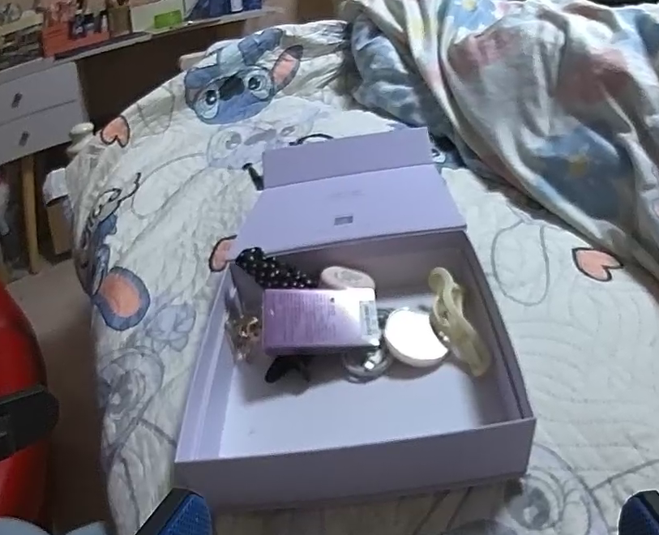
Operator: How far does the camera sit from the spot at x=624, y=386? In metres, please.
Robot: 0.334 m
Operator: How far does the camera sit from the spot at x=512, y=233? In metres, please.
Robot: 0.511 m
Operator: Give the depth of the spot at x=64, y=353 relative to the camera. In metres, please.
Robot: 1.229 m
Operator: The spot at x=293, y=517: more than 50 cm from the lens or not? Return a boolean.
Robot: false
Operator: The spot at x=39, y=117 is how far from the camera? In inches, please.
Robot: 52.9 in
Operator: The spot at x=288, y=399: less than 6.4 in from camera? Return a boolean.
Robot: false
